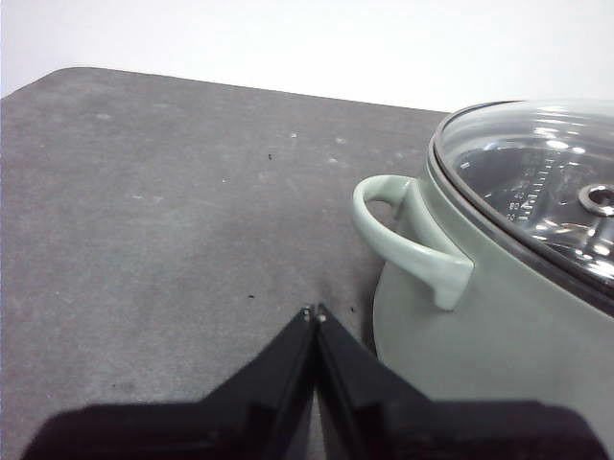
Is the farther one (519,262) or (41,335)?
(41,335)

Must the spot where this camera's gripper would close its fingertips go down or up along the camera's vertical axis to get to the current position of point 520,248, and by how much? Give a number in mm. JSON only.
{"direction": "up", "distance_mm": 20}

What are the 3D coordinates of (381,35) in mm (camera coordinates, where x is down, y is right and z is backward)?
(-316, 109, -709)

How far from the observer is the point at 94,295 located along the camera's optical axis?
11.78 inches

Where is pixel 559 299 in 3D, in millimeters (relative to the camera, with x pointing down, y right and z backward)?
(25, 88, -157)

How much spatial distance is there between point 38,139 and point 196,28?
1.073 feet

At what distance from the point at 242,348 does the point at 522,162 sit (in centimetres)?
22.3

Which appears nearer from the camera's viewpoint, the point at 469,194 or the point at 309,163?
the point at 469,194

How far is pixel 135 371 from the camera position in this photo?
10.12 inches

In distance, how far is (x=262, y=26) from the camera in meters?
0.695

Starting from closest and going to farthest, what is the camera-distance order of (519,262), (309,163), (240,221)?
(519,262) < (240,221) < (309,163)

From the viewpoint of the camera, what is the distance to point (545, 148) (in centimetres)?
29.2

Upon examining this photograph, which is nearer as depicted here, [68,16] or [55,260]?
[55,260]

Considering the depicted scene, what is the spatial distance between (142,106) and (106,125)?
8.1 cm

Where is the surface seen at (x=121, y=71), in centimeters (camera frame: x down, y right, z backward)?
(-26.0, -31.4, -71.3)

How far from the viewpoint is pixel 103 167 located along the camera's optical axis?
1.452ft

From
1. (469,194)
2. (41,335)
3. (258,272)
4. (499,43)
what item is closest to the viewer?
(469,194)

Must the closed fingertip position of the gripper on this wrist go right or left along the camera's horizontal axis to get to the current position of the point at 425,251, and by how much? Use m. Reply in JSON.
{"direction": "right", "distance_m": 0.049}

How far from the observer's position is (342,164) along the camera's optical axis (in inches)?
20.76

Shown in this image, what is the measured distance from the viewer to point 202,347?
0.909 ft

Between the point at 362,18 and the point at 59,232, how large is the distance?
55.8 cm

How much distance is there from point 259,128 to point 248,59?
7.82 inches

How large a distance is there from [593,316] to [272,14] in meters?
0.672

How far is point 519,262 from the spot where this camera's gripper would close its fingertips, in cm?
8.6

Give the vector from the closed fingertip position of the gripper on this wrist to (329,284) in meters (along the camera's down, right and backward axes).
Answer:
(0.015, 0.012, -0.209)

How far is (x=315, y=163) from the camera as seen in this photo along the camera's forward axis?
519mm

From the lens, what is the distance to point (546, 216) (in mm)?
314
